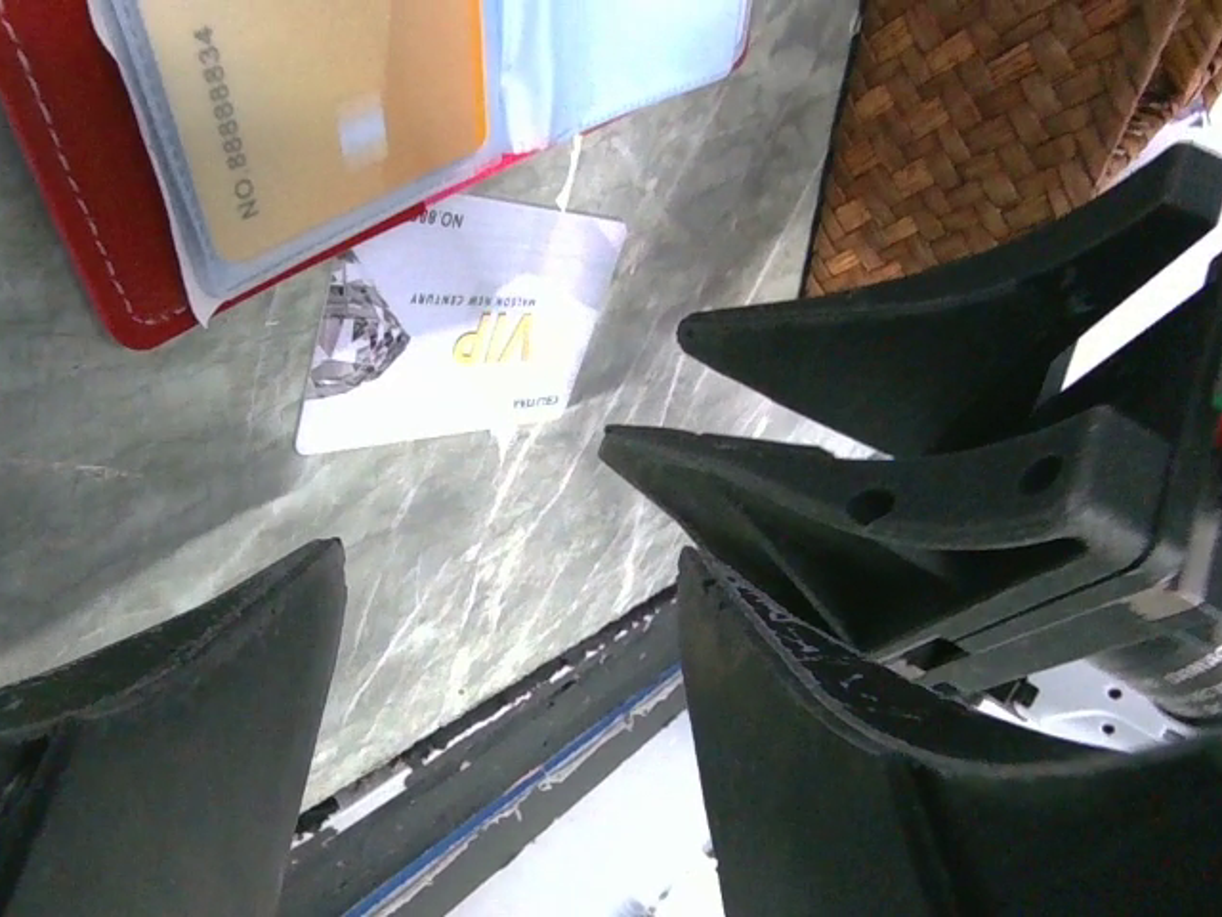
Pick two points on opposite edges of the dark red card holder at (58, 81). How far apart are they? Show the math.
Physical size ~ 1.3 cm
Edge pixels: (37, 182), (139, 139)
Apparent size = sqrt((139 - 37)**2 + (182 - 139)**2) = 111 px
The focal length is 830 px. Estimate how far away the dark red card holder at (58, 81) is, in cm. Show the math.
Distance from the camera = focal length * physical size / apparent size = 830 * 1.3 / 111 = 9.7 cm
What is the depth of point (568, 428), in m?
0.233
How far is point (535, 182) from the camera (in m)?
0.173
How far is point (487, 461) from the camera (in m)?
0.211
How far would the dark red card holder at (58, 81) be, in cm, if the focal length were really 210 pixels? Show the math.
Distance from the camera = focal length * physical size / apparent size = 210 * 1.3 / 111 = 2.5 cm
